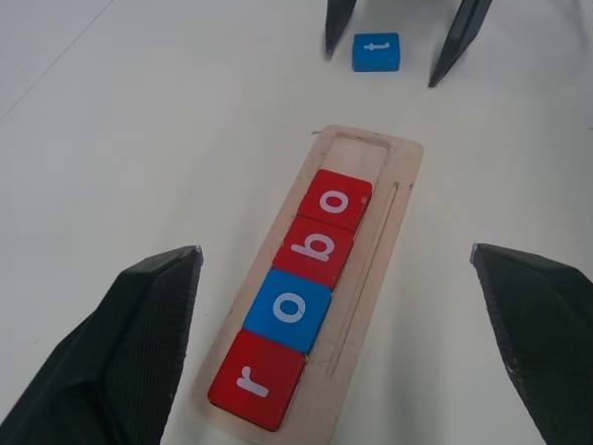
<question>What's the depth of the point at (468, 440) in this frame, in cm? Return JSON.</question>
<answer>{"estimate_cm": 15.2}</answer>
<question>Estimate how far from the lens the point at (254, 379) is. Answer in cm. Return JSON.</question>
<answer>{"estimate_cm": 16.1}</answer>
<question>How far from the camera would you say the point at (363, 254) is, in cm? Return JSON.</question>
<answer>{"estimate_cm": 19.6}</answer>
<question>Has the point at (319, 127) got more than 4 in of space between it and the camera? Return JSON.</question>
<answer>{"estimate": true}</answer>
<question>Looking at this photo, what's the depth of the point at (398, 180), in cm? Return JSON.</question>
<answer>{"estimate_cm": 22.1}</answer>
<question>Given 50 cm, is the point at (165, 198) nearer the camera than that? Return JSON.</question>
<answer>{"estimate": true}</answer>
